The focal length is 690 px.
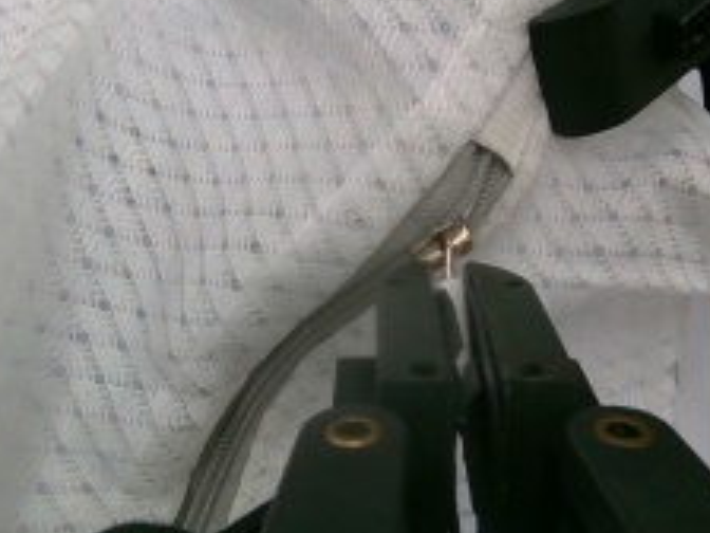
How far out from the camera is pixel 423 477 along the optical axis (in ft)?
0.239

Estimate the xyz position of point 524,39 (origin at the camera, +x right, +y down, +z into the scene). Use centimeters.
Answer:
(2.9, -3.8, 11.5)

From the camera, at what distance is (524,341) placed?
0.080 meters

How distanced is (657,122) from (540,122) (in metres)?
0.025

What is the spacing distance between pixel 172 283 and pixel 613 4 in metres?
0.080

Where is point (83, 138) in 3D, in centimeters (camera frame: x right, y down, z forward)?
(-4.8, -2.3, 12.6)

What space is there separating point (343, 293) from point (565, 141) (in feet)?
0.156

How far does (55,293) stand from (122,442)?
0.093ft

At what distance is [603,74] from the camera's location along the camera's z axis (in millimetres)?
106

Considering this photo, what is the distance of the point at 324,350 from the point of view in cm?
11.7

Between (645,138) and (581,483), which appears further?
(645,138)

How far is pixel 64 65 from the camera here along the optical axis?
12.6cm

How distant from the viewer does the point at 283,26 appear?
0.391 feet

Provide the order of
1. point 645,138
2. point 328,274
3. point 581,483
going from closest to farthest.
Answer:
point 581,483 < point 328,274 < point 645,138

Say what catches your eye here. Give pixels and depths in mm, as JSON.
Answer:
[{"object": "grey zipper", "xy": [305, 334], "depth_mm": 110}]

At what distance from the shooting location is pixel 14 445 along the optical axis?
105 mm

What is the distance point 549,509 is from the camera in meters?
0.072

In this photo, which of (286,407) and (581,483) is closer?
(581,483)
